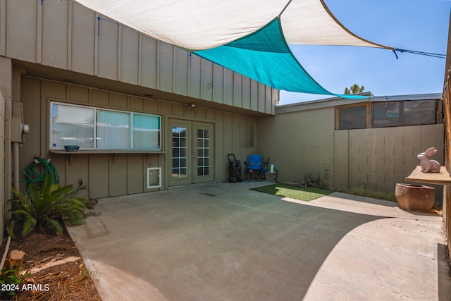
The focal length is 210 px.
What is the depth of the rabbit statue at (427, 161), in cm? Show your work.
Endpoints: (431, 147), (431, 172)
Actual size ≈ 29.6 cm
Size in pixels = 172 - 147 = 25 px
Depth = focal length * actual size / size in pixels = 210 * 29.6 / 25 = 248.6 cm
